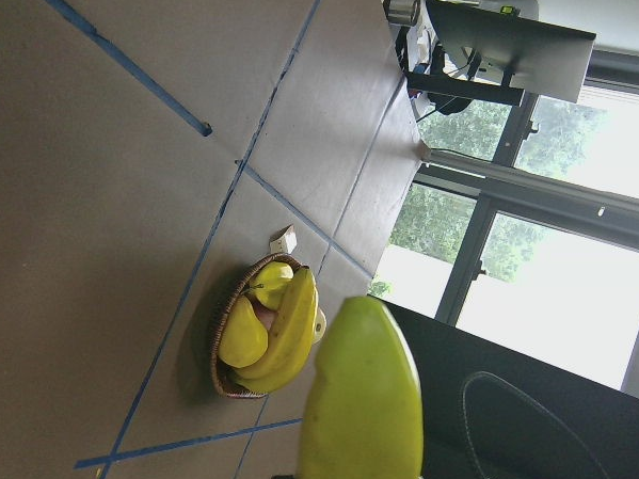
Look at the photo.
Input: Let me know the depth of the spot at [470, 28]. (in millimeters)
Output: 1019 millimeters
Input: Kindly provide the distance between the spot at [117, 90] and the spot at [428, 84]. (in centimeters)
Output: 95.0 centimeters
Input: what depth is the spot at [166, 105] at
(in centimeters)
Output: 50.0 centimeters
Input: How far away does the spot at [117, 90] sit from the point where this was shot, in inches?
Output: 17.4 inches
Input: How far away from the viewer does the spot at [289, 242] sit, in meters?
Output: 0.833 meters
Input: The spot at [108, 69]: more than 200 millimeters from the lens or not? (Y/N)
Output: Y
